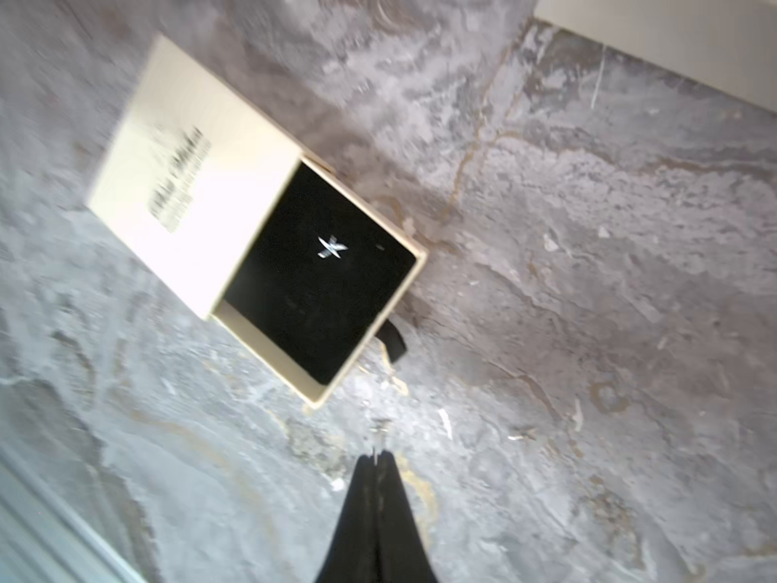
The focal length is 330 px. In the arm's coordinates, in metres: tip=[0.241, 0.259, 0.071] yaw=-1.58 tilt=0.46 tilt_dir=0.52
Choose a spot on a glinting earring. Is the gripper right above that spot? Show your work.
Glinting earring: pixel (380, 425)
Where the gripper would land: (411, 393)
Error right in the picture: about -0.015 m
Error up in the picture: about -0.017 m
Picture right, in the arm's axes = (cos(yaw), sin(yaw)) = (cos(-1.58), sin(-1.58)) = (-0.009, -1.000)
Picture up, in the arm's axes = (-sin(yaw), cos(yaw)) = (1.000, -0.009)
Move = error right * picture right + error up * picture up = -0.015 * (-0.009, -1.000) + (-0.017) * (1.000, -0.009) = (-0.017, 0.015) m
Target = tip + move = (0.241, 0.259) + (-0.017, 0.015) = (0.224, 0.274) m
Length of the move = sqrt((-0.017)^2 + 0.015^2) = 0.023 m
Lined up (within 0.02 m)? 0.023 >= 0.02, so no
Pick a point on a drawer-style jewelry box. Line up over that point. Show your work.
Drawer-style jewelry box: pixel (197, 166)
Where the gripper would land: (411, 393)
Error right in the picture: about -0.083 m
Error up in the picture: about 0.093 m
Picture right, in the arm's axes = (cos(yaw), sin(yaw)) = (cos(-1.58), sin(-1.58)) = (-0.009, -1.000)
Picture up, in the arm's axes = (-sin(yaw), cos(yaw)) = (1.000, -0.009)
Move = error right * picture right + error up * picture up = -0.083 * (-0.009, -1.000) + 0.093 * (1.000, -0.009) = (0.094, 0.082) m
Target = tip + move = (0.241, 0.259) + (0.094, 0.082) = (0.335, 0.341) m
Length of the move = sqrt(0.094^2 + 0.082^2) = 0.125 m
Lined up already (within 0.02 m)? 0.125 >= 0.02, so no
